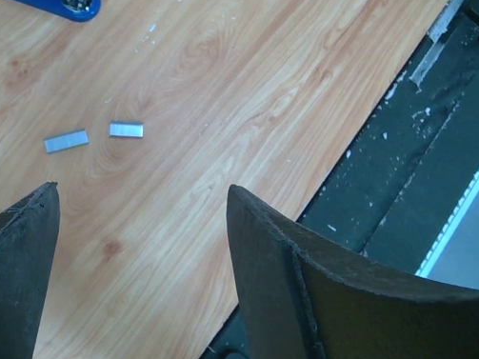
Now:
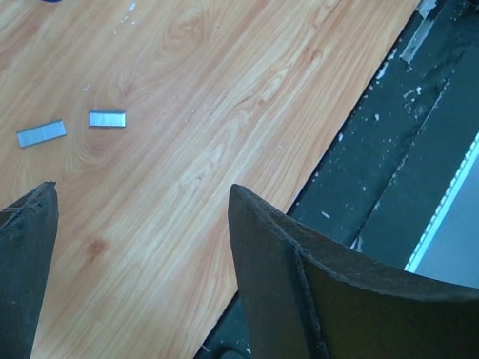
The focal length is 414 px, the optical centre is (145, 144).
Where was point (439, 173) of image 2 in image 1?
[446, 192]
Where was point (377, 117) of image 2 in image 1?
[385, 136]
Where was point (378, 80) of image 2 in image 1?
[387, 100]
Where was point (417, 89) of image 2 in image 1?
[426, 110]
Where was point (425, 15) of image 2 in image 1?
[435, 39]
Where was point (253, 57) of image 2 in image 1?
[265, 76]
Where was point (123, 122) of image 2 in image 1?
[141, 133]
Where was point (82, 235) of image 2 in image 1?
[99, 236]
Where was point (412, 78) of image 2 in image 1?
[422, 99]
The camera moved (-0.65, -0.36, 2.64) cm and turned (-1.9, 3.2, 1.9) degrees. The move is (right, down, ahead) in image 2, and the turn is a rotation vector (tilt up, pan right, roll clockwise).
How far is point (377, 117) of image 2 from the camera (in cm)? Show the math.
Match in image 1: (385, 136)
Lens distortion: small
Without the rotation = (385, 136) rotated by (1.9, -3.2, -1.9) degrees = (355, 115)
Shift in x = 355 - 377 = -22 px
Pixels from centre = 355 - 145 = 210 px
Depth = (focal length · move right - pixels from centre · move ahead) / shift = (414 · (-0.65) - 210 · 2.64) / (-22) = (-269.1 - 554.4) / (-22) = -823.5 / (-22) = 37.4 cm
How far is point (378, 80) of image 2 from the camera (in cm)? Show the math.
Match in image 1: (387, 100)
Lens distortion: small
Without the rotation = (387, 100) rotated by (1.9, -3.2, -1.9) degrees = (356, 80)
Shift in x = 356 - 378 = -22 px
Pixels from centre = 356 - 145 = 211 px
Depth = (focal length · move right - pixels from centre · move ahead) / shift = (414 · (-0.65) - 211 · 2.64) / (-22) = (-269.1 - 557.04) / (-22) = -826.14 / (-22) = 37.6 cm
